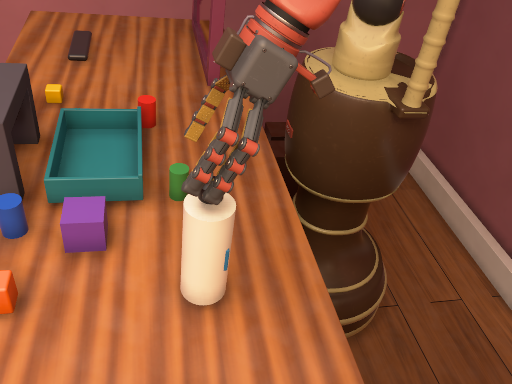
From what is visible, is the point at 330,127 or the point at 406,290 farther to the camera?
the point at 406,290

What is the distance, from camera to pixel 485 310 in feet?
6.010

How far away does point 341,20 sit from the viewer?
213.0 cm

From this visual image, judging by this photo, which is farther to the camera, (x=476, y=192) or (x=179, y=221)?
(x=476, y=192)

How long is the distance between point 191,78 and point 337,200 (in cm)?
52.9

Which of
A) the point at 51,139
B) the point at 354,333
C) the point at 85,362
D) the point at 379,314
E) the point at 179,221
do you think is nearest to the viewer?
the point at 85,362

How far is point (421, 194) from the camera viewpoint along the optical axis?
238.9 cm

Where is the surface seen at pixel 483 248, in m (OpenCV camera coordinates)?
(0.965, 0.240, 1.991)

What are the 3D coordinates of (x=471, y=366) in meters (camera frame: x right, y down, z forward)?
(0.745, 0.603, 1.624)

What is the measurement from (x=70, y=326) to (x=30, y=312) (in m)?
0.060

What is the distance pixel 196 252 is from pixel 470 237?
5.881 feet

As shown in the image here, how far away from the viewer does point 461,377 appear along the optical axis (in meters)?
1.585

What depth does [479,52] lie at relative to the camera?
2081 millimetres

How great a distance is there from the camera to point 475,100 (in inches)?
83.26

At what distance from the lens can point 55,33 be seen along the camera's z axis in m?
1.350

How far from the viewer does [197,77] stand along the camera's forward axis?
4.070 ft

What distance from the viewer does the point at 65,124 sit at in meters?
0.939

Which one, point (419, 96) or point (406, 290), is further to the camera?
point (406, 290)

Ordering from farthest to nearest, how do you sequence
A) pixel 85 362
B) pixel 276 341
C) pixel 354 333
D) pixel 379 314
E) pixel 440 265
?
pixel 440 265
pixel 379 314
pixel 354 333
pixel 276 341
pixel 85 362

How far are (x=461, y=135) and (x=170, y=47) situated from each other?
1.489 m

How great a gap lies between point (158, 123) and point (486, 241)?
1.551 m

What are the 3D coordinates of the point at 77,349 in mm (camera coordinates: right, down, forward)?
(-225, 199, 593)

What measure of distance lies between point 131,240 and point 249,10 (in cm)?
154.1
